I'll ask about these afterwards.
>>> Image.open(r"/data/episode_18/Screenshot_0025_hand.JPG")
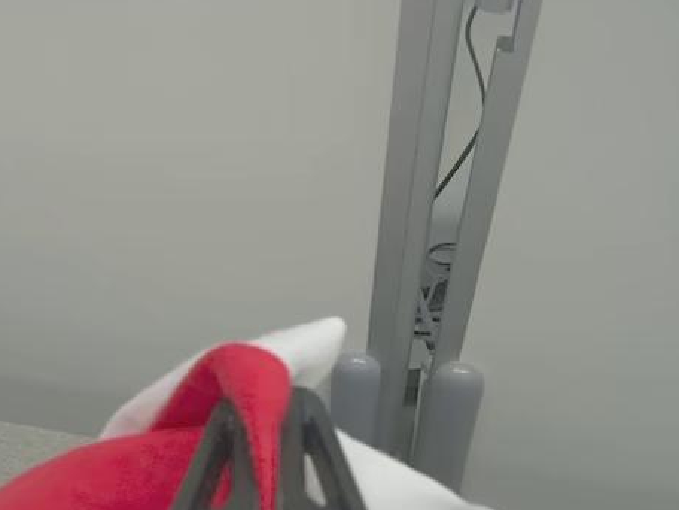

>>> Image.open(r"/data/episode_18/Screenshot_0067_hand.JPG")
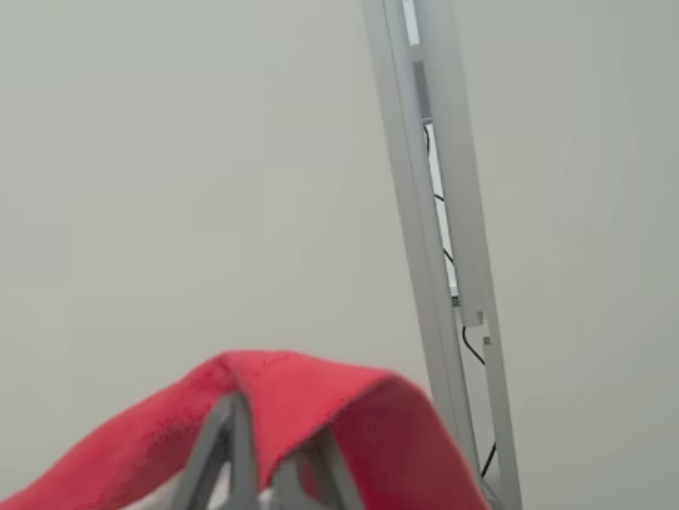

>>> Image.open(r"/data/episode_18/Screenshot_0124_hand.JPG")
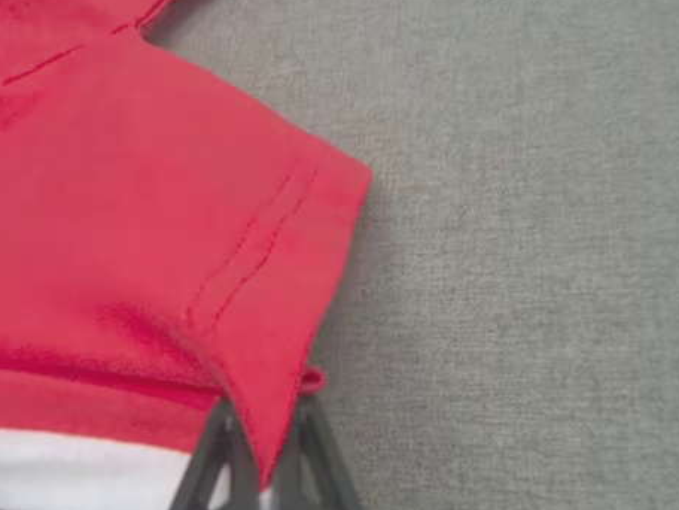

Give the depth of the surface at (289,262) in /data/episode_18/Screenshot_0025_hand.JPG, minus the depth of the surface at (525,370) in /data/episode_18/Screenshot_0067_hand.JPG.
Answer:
-213 millimetres
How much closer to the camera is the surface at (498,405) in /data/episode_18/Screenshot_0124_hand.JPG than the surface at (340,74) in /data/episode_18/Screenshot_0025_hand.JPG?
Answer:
280 millimetres
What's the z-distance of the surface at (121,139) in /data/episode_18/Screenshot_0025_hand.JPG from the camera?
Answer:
475 millimetres
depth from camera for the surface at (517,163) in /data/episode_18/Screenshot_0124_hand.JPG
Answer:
186 millimetres
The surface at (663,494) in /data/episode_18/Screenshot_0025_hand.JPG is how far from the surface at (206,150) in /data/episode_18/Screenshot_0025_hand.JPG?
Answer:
392 millimetres
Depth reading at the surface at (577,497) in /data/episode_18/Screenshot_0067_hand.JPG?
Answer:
716 millimetres
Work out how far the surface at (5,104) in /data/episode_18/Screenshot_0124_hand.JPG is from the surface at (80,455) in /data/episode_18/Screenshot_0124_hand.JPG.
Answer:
134 millimetres
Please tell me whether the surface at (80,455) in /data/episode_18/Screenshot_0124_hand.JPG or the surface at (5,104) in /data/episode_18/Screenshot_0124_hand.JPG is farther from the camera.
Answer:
the surface at (5,104) in /data/episode_18/Screenshot_0124_hand.JPG
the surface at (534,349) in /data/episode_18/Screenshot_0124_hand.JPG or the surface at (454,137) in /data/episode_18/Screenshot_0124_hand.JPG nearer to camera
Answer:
the surface at (534,349) in /data/episode_18/Screenshot_0124_hand.JPG
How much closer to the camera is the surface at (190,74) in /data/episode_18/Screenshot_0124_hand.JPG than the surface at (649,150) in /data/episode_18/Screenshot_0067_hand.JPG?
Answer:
448 millimetres
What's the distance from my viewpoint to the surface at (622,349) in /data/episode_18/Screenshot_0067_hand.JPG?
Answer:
686 millimetres
